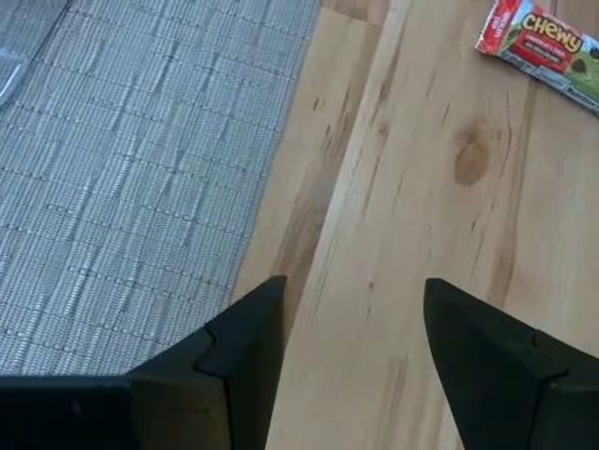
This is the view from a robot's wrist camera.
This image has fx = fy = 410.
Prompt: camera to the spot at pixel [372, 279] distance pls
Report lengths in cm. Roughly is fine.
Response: About 19 centimeters

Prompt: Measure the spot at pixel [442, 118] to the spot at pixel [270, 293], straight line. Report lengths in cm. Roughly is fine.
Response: About 17 centimeters

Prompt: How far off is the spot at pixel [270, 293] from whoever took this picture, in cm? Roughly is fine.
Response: About 9 centimeters

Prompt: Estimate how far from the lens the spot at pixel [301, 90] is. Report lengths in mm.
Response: About 212 millimeters

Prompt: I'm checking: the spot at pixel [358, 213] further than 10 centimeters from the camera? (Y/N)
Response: Y

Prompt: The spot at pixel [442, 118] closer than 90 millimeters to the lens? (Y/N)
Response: N

